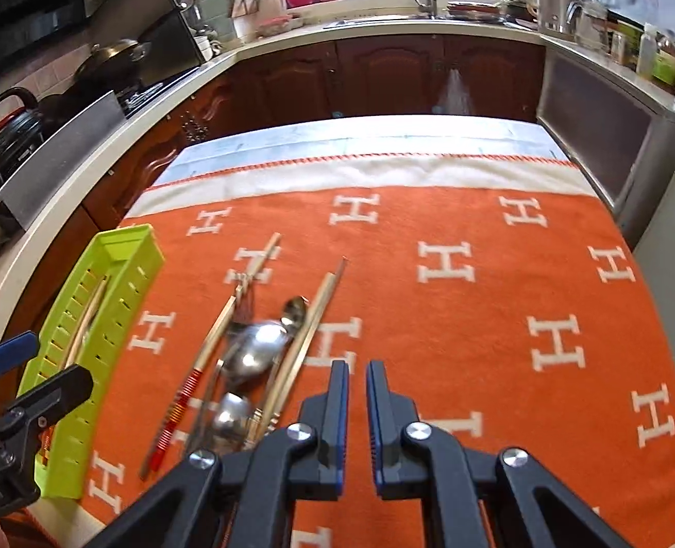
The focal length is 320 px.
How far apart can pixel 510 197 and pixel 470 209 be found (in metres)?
0.055

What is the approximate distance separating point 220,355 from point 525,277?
254mm

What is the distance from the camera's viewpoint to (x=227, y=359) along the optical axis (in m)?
0.215

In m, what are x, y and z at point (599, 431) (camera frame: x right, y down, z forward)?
(0.174, 0.105, 0.136)

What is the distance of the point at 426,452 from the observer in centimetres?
6.8

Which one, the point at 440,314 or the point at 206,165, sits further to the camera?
the point at 206,165

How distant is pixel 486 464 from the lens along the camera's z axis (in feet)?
0.203

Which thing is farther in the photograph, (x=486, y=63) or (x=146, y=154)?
(x=486, y=63)

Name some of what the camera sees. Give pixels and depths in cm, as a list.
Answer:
- grey appliance (606, 139): 51.9 cm

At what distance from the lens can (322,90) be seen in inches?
38.36

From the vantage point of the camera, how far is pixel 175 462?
0.177m

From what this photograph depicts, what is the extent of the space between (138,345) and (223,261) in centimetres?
11.9

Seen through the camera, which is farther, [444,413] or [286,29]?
[286,29]

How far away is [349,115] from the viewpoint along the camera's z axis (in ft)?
3.416

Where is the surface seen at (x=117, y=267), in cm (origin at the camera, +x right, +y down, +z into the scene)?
(-27.8, -1.1, 32.8)

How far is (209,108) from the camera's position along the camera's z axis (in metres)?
0.783

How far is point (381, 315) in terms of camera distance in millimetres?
229

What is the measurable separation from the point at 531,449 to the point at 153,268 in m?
0.373
